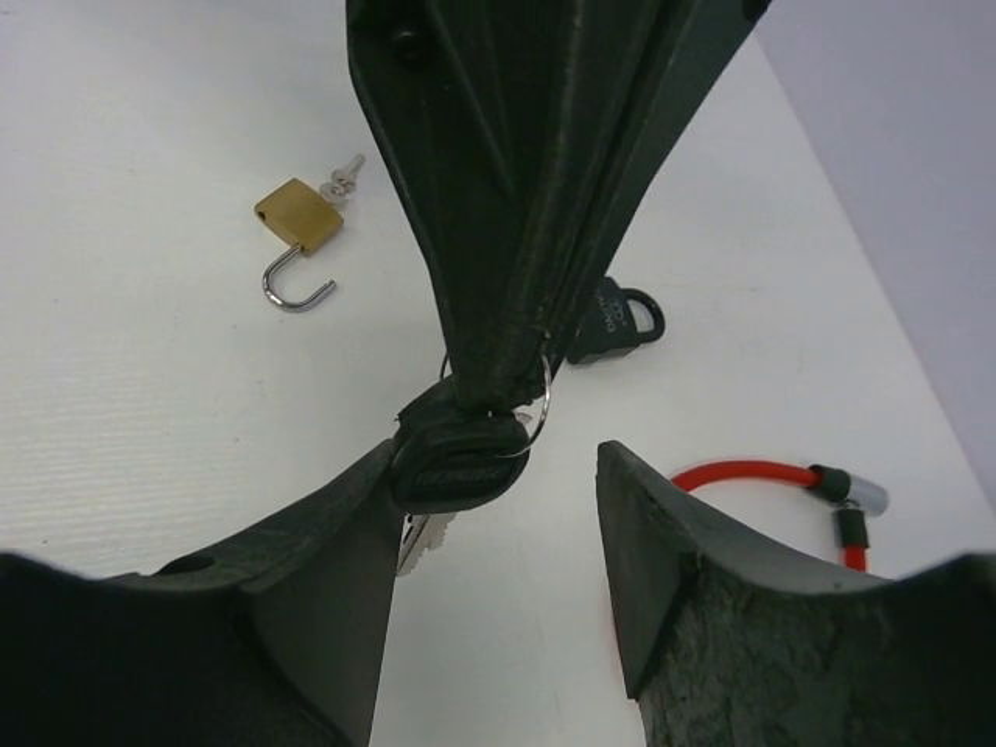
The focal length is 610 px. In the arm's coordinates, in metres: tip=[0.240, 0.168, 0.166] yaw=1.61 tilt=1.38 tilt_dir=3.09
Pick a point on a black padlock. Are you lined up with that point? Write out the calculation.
Black padlock: at (607, 333)
Where the gripper would land if lowered straight down: (355, 569)
Offset right in the image ≈ 0.132 m
Offset up in the image ≈ 0.145 m
Image right, in the arm's axes = (cos(yaw), sin(yaw)) = (cos(1.61), sin(1.61)) = (-0.039, 0.999)
Image up, in the arm's axes = (-sin(yaw), cos(yaw)) = (-0.999, -0.039)
Move = offset right * image right + offset up * image up = 0.132 * (-0.039, 0.999) + 0.145 * (-0.999, -0.039) = (-0.150, 0.126) m
Target = tip + move = (0.240, 0.168) + (-0.150, 0.126) = (0.090, 0.294) m
Distance to move = sqrt((-0.150)^2 + 0.126^2) = 0.196 m
Lined up (within 0.02 m)? 0.196 >= 0.02, so no
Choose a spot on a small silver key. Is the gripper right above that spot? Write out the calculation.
Small silver key: at (427, 529)
Where the gripper would land if lowered straight down: (355, 569)
Offset right in the image ≈ -0.016 m, after correcting for the viewing angle (in raw pixels, the point is right of the landing spot)
Offset up in the image ≈ -0.018 m, after correcting for the viewing angle (in raw pixels, the point is above the landing spot)
Image right, in the arm's axes = (cos(yaw), sin(yaw)) = (cos(1.61), sin(1.61)) = (-0.039, 0.999)
Image up, in the arm's axes = (-sin(yaw), cos(yaw)) = (-0.999, -0.039)
Move = offset right * image right + offset up * image up = -0.016 * (-0.039, 0.999) + (-0.018) * (-0.999, -0.039) = (0.019, -0.015) m
Target = tip + move = (0.240, 0.168) + (0.019, -0.015) = (0.259, 0.153) m
Distance to move = sqrt(0.019^2 + (-0.015)^2) = 0.024 m
Lined up (within 0.02 m)? 0.024 >= 0.02, so no
